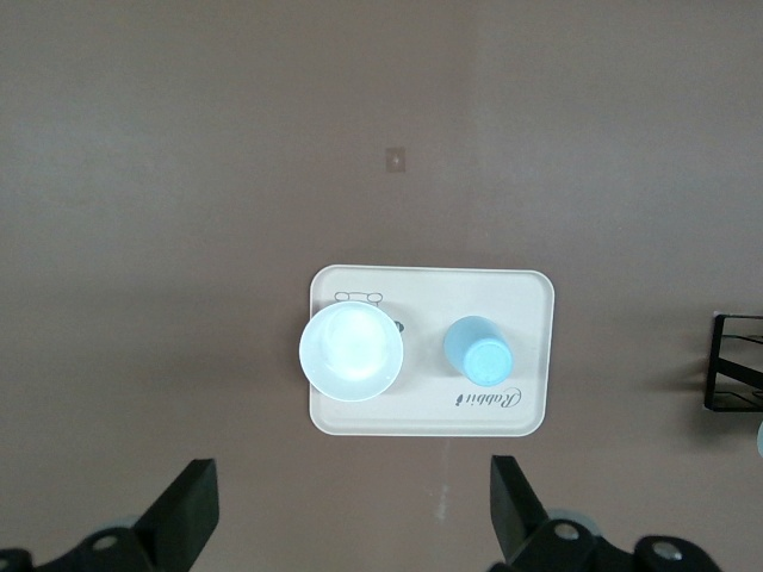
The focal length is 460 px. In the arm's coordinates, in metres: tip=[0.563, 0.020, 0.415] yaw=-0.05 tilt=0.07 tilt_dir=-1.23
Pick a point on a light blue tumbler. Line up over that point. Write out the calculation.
Light blue tumbler: pixel (478, 352)
Spot straight below the gripper: (368, 290)
Error right in the image ≈ 0.121 m
Error up in the image ≈ -0.060 m
Image right, in the arm's axes = (cos(yaw), sin(yaw)) = (cos(-0.05), sin(-0.05)) = (0.999, -0.050)
Image up, in the arm's axes = (-sin(yaw), cos(yaw)) = (0.050, 0.999)
Move = error right * image right + error up * image up = 0.121 * (0.999, -0.050) + (-0.060) * (0.050, 0.999) = (0.118, -0.066) m
New position = tip + move = (0.563, 0.020) + (0.118, -0.066) = (0.681, -0.046) m
Distance to move = sqrt(0.118^2 + (-0.066)^2) = 0.135 m
Already lined up (within 0.02 m)? 0.135 >= 0.02, so no
